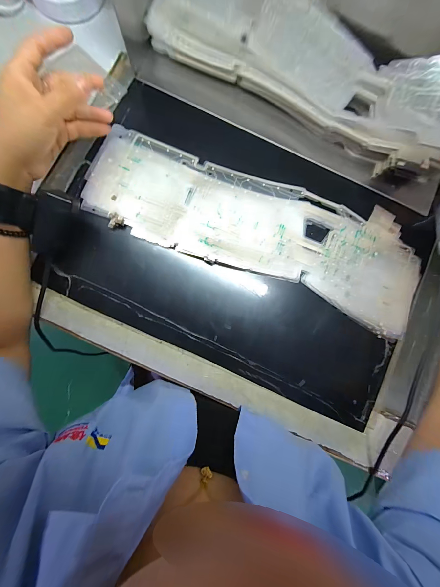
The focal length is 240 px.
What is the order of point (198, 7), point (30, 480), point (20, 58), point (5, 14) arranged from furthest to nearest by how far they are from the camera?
point (5, 14) > point (198, 7) > point (20, 58) > point (30, 480)

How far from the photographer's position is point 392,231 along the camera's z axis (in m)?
0.338

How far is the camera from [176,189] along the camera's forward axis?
1.045 ft

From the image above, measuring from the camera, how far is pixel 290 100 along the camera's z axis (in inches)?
12.94

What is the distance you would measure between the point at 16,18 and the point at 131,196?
305 mm

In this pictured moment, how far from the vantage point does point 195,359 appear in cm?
31.4

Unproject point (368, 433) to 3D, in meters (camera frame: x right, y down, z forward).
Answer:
(0.199, 0.188, 0.323)

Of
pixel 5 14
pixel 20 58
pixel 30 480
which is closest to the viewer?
pixel 30 480

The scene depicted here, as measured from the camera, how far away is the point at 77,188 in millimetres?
314

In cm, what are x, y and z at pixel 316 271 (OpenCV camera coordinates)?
(13.0, -2.9, 32.6)

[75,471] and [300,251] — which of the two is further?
[300,251]

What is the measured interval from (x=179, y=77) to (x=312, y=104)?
194mm

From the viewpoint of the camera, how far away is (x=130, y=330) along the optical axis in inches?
12.25

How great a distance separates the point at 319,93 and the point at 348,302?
278 millimetres

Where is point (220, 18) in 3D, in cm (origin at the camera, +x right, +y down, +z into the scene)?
(0.1, -32.7, 28.8)

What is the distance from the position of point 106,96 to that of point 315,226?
339 millimetres

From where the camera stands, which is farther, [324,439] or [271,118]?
[271,118]

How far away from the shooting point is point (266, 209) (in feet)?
1.070

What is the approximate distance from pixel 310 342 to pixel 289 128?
32.0 centimetres

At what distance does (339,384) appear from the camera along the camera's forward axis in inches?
12.95

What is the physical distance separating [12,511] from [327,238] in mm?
390

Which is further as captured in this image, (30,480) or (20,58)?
(20,58)

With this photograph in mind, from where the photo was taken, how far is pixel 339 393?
0.328 metres
